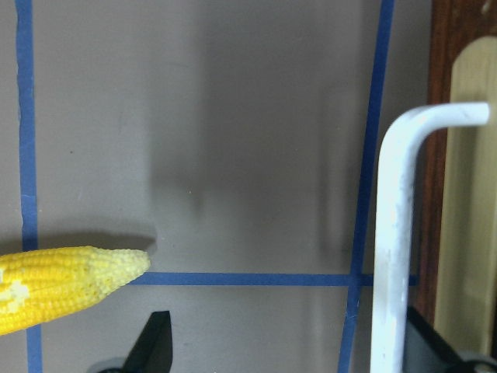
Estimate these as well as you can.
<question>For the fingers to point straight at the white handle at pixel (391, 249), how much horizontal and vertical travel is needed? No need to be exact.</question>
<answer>5 cm right and 3 cm up in the gripper frame.</answer>
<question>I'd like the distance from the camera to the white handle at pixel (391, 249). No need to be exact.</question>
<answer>Looks like 15 cm.</answer>
